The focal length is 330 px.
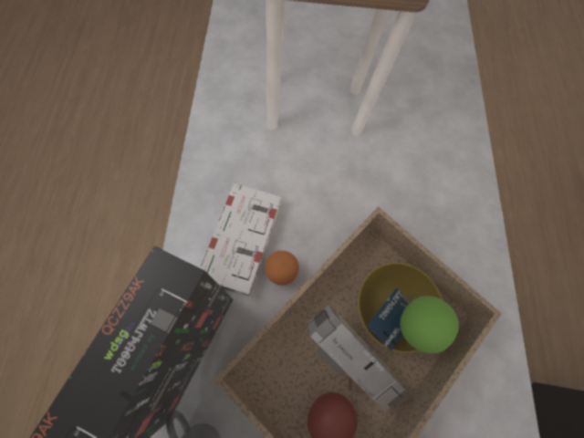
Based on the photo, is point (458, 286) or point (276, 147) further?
point (276, 147)

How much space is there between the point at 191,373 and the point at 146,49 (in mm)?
1786

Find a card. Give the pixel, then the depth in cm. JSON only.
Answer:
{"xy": [390, 319], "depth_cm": 52.9}

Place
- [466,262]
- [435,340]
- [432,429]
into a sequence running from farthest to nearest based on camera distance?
1. [466,262]
2. [432,429]
3. [435,340]

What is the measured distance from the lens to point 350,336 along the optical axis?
469mm

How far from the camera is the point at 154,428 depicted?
1.390ft

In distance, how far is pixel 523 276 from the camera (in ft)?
4.768

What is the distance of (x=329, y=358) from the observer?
0.546 m

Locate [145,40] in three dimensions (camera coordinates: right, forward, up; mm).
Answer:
(-788, 1751, 959)

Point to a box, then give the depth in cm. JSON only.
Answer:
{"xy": [356, 358], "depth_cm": 47.7}

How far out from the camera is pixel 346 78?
2.487 feet

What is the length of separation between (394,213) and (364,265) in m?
0.128

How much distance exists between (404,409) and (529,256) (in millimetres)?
1328

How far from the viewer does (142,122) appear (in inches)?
62.26

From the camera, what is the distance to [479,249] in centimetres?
63.9

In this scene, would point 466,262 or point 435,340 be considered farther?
point 466,262

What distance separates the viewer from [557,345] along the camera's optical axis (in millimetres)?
1363

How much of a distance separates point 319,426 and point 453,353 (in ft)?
0.814

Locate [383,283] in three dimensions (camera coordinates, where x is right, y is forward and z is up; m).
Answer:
(0.166, 0.591, -0.117)
